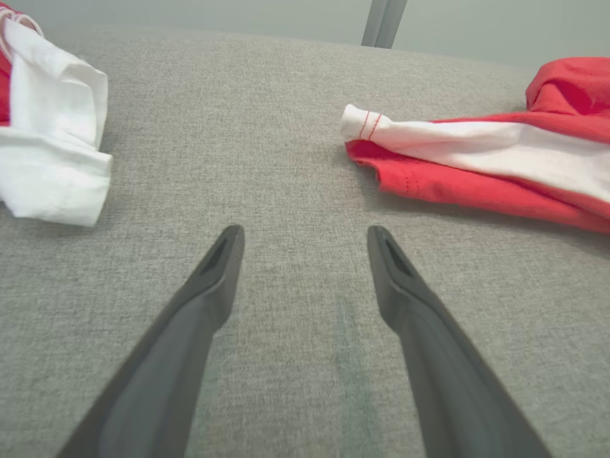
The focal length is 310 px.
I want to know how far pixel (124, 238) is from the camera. 132 millimeters
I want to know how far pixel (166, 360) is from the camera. 63 millimeters
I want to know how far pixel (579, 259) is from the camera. 165 millimeters
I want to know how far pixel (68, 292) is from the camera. 115 millimeters
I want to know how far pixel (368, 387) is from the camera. 115 millimeters
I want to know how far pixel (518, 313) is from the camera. 141 millimeters
